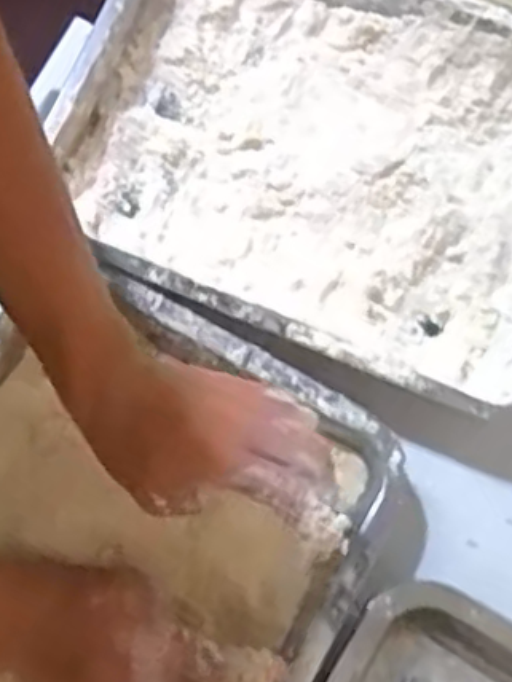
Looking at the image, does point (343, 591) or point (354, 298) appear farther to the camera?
point (354, 298)

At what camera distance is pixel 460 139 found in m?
0.64

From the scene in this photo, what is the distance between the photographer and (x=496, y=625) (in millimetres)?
523

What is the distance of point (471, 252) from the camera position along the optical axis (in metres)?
0.61

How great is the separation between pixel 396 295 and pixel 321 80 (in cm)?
15.9

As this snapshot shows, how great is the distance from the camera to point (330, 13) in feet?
2.11

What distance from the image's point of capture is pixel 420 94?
0.64 meters

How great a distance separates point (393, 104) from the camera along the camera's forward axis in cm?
63.3

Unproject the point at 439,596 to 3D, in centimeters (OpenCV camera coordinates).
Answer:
(10.3, 14.6, 52.3)

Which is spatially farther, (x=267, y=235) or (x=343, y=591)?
(x=267, y=235)

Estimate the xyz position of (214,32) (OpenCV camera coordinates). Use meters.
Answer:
(-0.031, -0.214, 0.641)

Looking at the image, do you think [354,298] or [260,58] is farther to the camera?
[260,58]

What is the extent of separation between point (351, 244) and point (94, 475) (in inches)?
8.77

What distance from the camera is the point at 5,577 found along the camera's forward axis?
1.550ft

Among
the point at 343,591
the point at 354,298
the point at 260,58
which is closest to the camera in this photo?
the point at 343,591

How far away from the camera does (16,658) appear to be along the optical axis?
1.463 feet

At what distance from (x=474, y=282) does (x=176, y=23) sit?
0.890ft

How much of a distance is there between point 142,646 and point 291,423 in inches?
5.61

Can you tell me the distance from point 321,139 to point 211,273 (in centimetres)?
12.1

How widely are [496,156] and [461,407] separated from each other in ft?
0.62

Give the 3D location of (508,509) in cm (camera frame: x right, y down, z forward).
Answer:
(15.5, 10.6, 58.3)

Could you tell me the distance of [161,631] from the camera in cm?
47.2

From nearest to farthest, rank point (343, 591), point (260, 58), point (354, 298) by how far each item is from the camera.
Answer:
point (343, 591)
point (354, 298)
point (260, 58)
